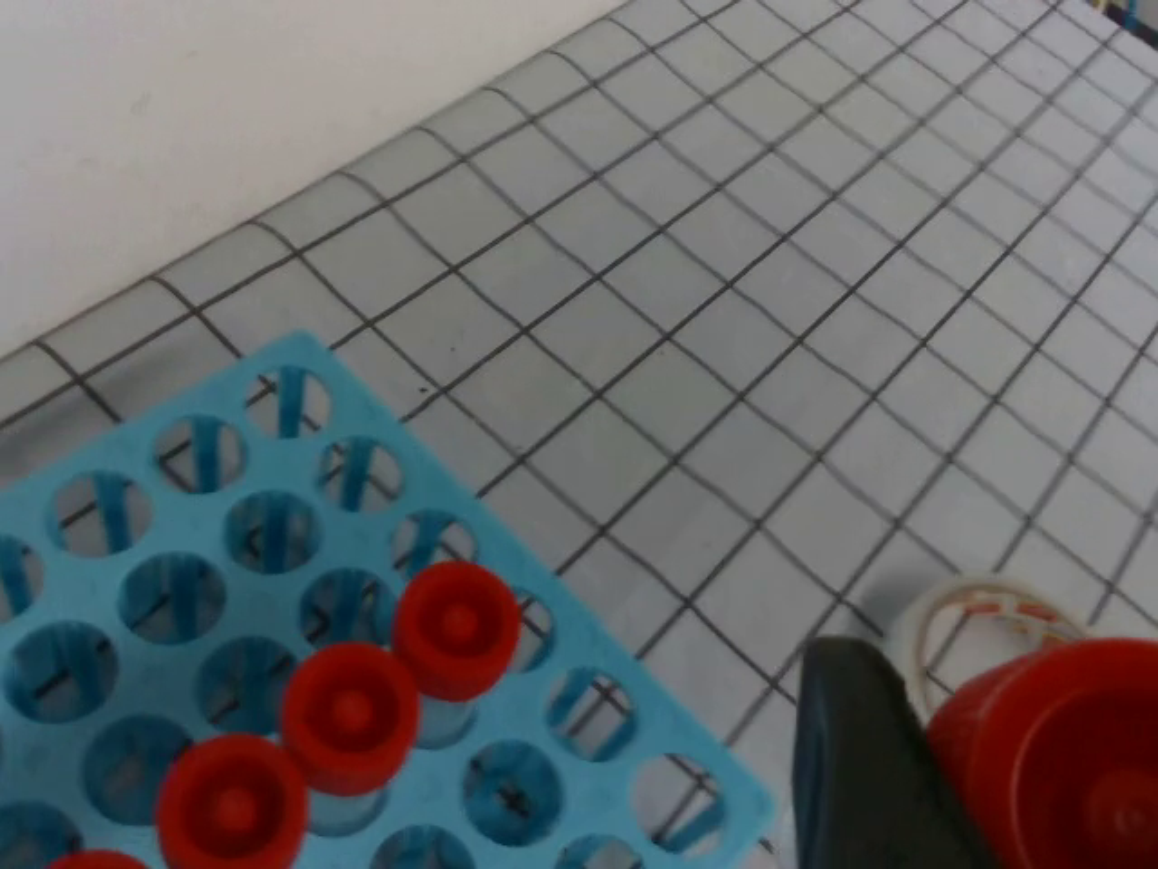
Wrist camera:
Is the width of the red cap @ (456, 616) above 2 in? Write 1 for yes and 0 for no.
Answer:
0
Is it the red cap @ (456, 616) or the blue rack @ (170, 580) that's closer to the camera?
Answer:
red cap
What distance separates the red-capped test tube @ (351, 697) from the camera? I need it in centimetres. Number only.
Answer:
23.0
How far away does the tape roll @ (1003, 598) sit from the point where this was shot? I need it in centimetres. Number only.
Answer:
41.6
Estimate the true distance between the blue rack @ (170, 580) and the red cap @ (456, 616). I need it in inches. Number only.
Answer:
4.1
